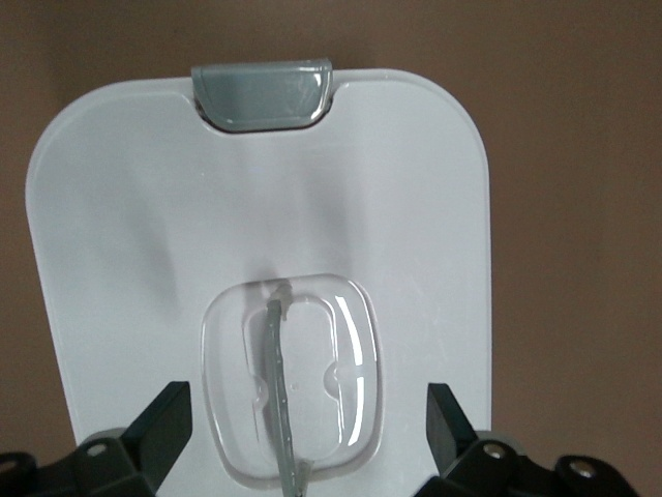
<question>Alignment check: must the handle bar at pixel column 277, row 384 move left or right in the picture to be in line with the fixed gripper? Format: JSON</question>
<answer>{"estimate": "right"}</answer>
<question>To open up space between the gripper and the lid at pixel column 260, row 207, which way should the gripper move sideways? Format: JSON</question>
<answer>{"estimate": "right"}</answer>
<question>Toward the handle bar at pixel column 277, row 384, does the lid at pixel column 260, row 207 need to move up or down in the image? Format: JSON</question>
<answer>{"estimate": "down"}</answer>
